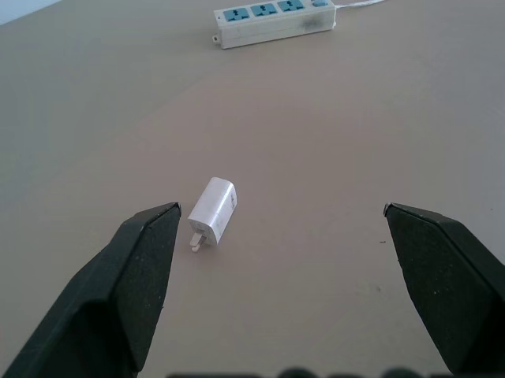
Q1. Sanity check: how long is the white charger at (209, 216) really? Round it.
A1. 0.06 m

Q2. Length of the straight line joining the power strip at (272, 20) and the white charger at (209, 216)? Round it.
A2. 0.34 m

